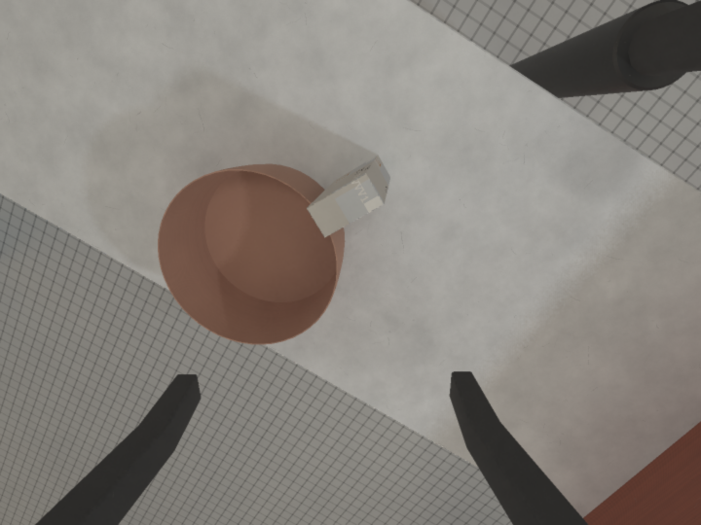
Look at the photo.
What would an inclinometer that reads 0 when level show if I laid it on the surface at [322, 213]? about 0°
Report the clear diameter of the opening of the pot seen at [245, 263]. about 221 millimeters
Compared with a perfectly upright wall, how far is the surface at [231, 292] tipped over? about 6°
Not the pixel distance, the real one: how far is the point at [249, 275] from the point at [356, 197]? about 296 millimeters
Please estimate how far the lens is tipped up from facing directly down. about 21°
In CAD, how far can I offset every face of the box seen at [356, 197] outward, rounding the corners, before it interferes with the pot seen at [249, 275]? about 10 millimeters
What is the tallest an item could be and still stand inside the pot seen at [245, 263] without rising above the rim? about 110 millimeters
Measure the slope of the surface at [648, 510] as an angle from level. about 90°
